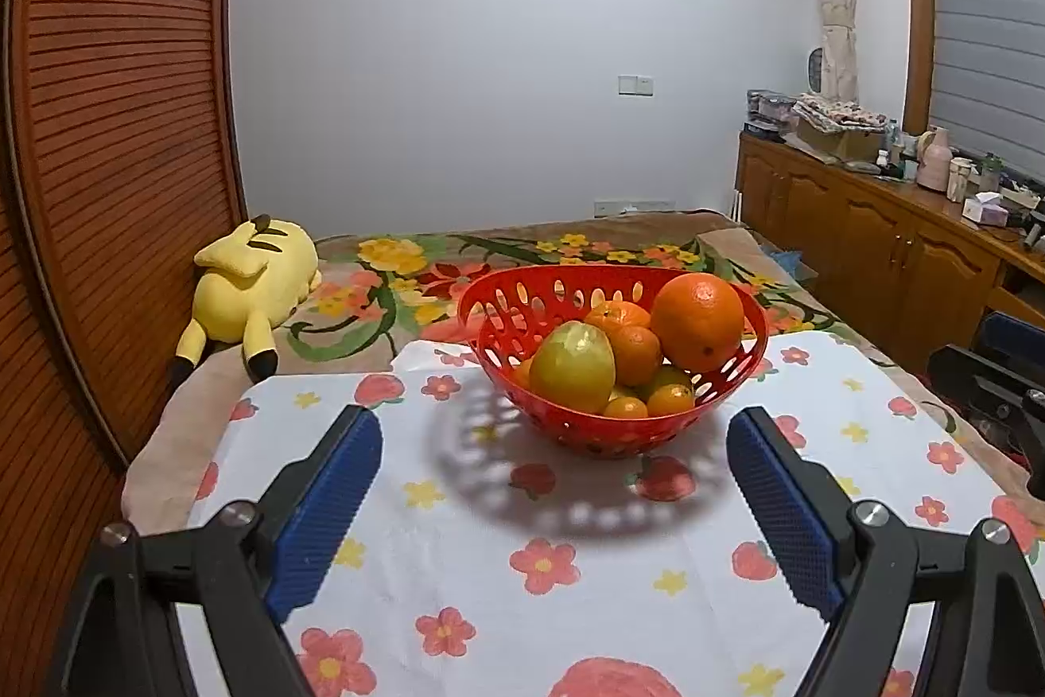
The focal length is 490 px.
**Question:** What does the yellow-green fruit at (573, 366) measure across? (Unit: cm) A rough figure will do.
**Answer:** About 6 cm.

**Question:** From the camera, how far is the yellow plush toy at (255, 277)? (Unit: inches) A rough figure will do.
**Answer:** About 33 in.

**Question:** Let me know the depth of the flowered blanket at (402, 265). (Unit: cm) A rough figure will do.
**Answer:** About 129 cm.

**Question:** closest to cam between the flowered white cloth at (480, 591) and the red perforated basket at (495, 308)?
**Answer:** The flowered white cloth.

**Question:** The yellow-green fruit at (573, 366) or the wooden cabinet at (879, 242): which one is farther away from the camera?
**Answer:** The wooden cabinet.

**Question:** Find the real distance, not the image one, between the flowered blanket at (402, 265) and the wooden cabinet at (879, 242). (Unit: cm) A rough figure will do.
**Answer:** About 156 cm.

